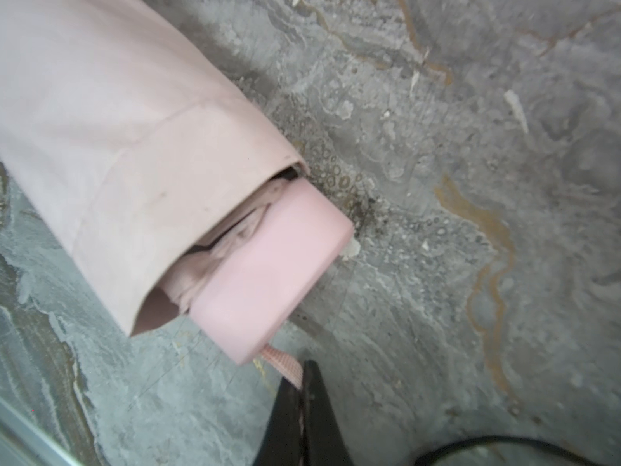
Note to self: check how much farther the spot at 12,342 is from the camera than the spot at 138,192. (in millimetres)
62 mm
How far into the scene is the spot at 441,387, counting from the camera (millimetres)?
92 mm
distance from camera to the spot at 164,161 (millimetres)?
67 mm
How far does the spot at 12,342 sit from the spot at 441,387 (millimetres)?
200 mm
